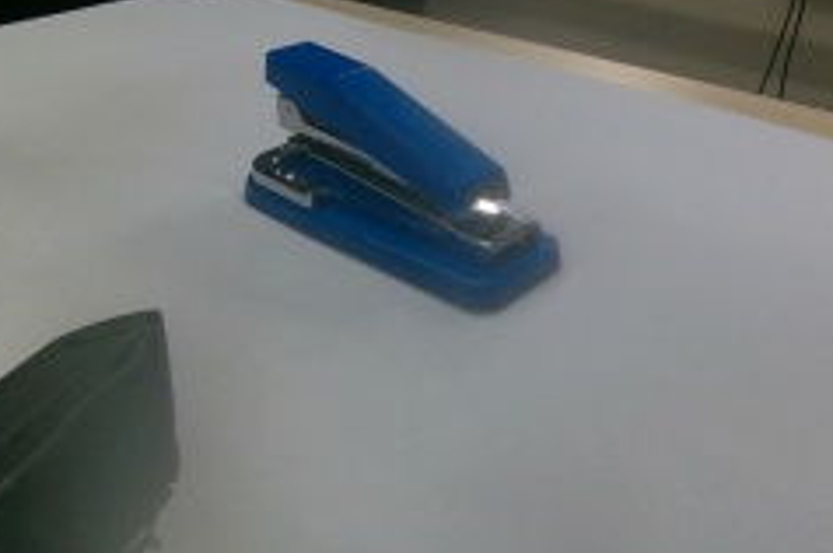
The segment joining the blue top cover located at (355, 103) and the blue stapler located at (376, 180) has a length of 3 centimetres.
Measured across, the blue stapler comes to 6 centimetres.
